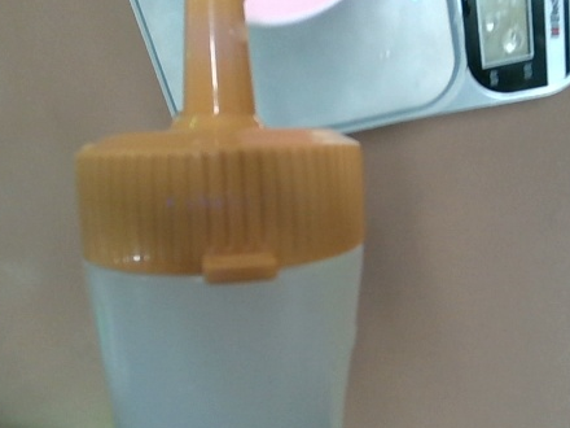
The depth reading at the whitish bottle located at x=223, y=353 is 0.08 metres.
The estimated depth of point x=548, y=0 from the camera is 0.21 metres.
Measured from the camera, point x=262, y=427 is 0.08 metres away.
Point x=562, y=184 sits 0.26 metres from the camera.
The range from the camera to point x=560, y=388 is 0.31 metres.
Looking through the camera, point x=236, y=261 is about 0.07 metres away.
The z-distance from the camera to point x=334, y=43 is 0.23 metres.
